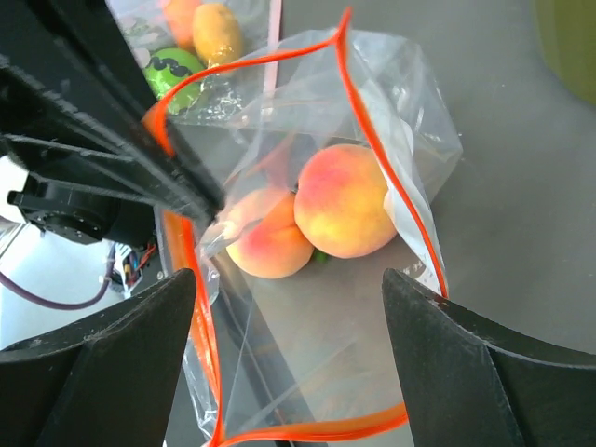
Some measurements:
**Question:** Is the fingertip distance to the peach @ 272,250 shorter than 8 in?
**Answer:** yes

